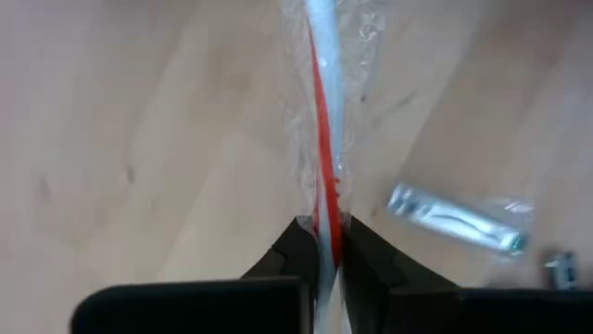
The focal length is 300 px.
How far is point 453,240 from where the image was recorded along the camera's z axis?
166 millimetres

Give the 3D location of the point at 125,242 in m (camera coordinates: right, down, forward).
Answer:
(-0.099, 0.042, 0.170)

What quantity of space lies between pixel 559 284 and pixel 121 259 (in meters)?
0.243

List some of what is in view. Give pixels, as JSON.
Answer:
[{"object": "wrapped stick", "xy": [322, 130]}]

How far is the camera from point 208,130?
0.165 metres

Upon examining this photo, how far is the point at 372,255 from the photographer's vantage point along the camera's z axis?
0.236 ft

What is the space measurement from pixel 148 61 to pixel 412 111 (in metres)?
0.146

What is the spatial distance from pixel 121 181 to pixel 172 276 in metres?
0.061

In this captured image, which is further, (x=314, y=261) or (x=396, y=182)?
(x=396, y=182)

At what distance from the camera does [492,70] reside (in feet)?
0.521

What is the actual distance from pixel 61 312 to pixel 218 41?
0.181m

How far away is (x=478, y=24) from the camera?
15.7cm

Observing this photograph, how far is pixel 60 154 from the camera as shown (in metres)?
0.167

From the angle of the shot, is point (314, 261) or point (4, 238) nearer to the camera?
point (314, 261)

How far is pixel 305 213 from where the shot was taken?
0.546ft

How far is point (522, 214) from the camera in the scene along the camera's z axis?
0.164 metres

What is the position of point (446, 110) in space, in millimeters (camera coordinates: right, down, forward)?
(79, -32, 161)
